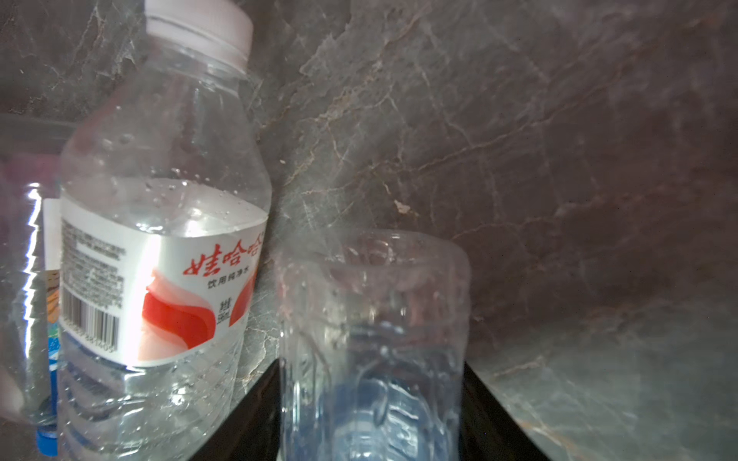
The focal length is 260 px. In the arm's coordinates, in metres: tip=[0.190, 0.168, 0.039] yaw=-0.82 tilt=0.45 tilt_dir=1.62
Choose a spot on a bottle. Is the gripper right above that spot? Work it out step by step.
Bottle: pixel (167, 188)
Spot straight below the gripper: (384, 325)
Gap right in the image ≈ -0.059 m
Gap up in the image ≈ 0.062 m
Image right, in the arm's axes = (cos(yaw), sin(yaw)) = (cos(-0.82), sin(-0.82)) = (0.682, -0.731)
Image up, in the arm's axes = (-sin(yaw), cos(yaw)) = (0.731, 0.682)
Move = gap right × image right + gap up × image up = -0.059 × (0.682, -0.731) + 0.062 × (0.731, 0.682) = (0.005, 0.085) m
Goal = tip + move = (0.190, 0.168) + (0.005, 0.085) = (0.195, 0.253) m
Length of the move = √(0.005² + 0.085²) = 0.085 m
Lined up (within 0.02 m)? 0.085 ≥ 0.02, so no
